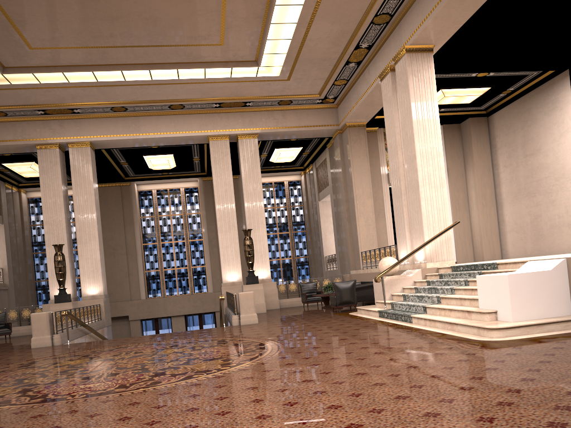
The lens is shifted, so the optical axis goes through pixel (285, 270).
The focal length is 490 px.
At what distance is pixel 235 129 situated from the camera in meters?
17.5

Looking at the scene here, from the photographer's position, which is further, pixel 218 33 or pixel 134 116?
pixel 134 116

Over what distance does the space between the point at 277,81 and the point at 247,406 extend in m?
13.5

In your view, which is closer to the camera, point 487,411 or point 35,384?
point 487,411

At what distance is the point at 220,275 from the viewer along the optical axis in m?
24.1

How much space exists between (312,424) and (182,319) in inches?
817

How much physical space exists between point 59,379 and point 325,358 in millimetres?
3572

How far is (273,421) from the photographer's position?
12.1 ft

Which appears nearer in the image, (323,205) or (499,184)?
(499,184)

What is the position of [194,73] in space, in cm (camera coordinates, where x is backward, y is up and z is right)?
(-1444, 580, -266)

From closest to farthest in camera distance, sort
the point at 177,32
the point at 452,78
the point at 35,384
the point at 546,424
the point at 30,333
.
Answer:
the point at 546,424
the point at 35,384
the point at 177,32
the point at 452,78
the point at 30,333

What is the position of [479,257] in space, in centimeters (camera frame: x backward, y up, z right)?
(-1856, 50, 732)

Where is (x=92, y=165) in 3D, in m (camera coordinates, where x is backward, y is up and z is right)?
(-17.02, 3.64, -6.67)

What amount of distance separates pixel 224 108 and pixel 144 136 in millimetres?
2965

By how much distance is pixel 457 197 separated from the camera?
62.0 feet

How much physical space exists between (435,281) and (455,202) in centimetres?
938

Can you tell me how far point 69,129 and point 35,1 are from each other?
6512mm

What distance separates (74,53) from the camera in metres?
12.8

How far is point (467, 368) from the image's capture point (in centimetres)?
486

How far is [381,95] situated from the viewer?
49.4ft

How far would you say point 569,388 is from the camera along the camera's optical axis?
3.81 metres

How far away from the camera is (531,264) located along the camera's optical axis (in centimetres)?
755

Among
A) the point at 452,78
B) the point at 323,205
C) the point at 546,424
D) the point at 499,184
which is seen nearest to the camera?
the point at 546,424
